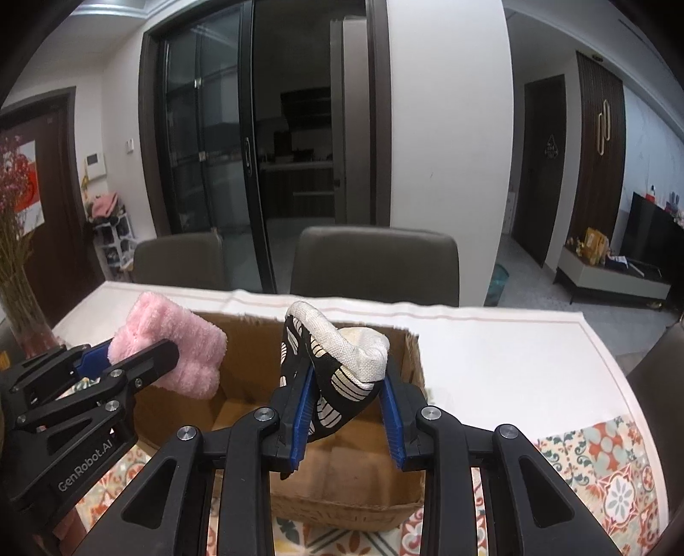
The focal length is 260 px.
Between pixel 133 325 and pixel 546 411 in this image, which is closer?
pixel 133 325

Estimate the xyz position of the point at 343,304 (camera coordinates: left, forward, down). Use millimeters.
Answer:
(5, 515, 19)

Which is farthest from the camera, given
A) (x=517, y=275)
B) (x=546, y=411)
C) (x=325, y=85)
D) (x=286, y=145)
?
(x=286, y=145)

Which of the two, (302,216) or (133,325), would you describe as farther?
(302,216)

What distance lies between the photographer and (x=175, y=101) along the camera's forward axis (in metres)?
1.056

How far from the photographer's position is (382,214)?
1238mm

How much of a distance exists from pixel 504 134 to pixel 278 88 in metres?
2.948

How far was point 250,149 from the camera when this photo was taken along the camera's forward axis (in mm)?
1206

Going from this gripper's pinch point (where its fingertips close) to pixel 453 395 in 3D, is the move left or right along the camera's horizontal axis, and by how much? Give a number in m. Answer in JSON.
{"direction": "right", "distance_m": 0.147}

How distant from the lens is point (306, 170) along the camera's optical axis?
9.772ft

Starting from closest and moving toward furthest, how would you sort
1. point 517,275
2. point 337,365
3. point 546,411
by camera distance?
point 337,365 < point 546,411 < point 517,275

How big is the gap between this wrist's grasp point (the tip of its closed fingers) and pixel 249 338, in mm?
148

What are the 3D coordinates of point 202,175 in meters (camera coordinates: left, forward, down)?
(0.878, 1.326, -0.727)

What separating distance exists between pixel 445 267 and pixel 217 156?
142.8cm

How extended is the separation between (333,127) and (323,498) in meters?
1.547

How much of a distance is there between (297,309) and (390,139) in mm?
1167

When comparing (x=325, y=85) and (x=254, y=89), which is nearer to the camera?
(x=254, y=89)

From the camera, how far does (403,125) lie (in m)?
0.986

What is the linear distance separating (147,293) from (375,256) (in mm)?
479

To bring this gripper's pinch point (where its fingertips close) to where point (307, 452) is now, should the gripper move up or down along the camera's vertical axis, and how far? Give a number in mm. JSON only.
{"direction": "down", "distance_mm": 140}

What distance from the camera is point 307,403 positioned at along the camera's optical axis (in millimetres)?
90

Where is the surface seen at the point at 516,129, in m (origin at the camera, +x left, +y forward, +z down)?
(-2.126, 2.296, -2.066)

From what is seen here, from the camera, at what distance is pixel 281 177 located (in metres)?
3.056

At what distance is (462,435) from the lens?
64 millimetres

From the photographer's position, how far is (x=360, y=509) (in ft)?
0.321

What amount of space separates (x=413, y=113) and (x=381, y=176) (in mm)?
348

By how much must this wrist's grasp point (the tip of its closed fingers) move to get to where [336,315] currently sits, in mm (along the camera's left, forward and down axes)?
(19, 356, 2)
